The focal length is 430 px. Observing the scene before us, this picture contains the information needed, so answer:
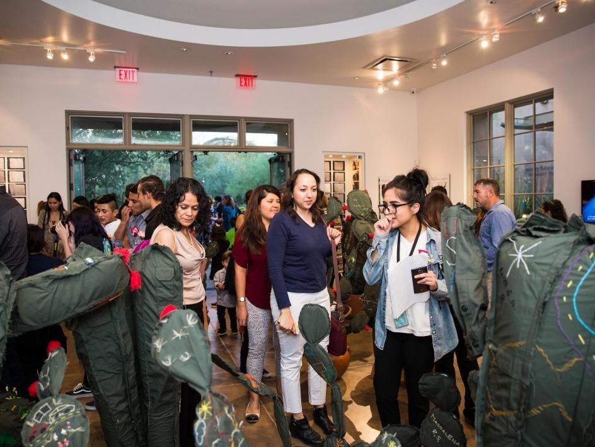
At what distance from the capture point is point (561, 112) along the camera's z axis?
5.93 m

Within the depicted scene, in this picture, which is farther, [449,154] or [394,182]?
[449,154]

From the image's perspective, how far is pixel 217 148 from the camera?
7.72 m

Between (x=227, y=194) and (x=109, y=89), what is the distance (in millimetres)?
2806

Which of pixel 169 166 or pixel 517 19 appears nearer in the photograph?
pixel 517 19

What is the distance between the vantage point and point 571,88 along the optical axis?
227 inches

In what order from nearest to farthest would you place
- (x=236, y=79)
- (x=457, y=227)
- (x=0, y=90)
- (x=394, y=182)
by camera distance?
(x=457, y=227) → (x=394, y=182) → (x=0, y=90) → (x=236, y=79)

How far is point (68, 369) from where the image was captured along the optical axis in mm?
3538

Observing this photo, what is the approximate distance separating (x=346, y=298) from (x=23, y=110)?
616cm

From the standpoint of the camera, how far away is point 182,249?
212cm

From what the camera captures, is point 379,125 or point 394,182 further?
point 379,125

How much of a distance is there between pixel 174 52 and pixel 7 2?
210 centimetres

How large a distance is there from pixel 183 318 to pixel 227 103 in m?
7.38

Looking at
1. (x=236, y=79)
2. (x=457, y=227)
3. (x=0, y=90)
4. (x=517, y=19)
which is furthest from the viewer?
(x=236, y=79)

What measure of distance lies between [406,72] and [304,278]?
6.17 m

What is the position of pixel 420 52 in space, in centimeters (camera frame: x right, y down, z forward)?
(183, -254, 646)

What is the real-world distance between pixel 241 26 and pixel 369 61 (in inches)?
81.7

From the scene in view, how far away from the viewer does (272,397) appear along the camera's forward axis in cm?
84

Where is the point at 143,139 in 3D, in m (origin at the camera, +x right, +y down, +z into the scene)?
(-2.64, -1.43, 7.35)

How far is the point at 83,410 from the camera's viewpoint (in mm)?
653

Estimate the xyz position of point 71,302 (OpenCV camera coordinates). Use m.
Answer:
(-0.43, 0.15, 0.80)

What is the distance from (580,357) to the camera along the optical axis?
2.14 feet

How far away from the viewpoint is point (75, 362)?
369 cm
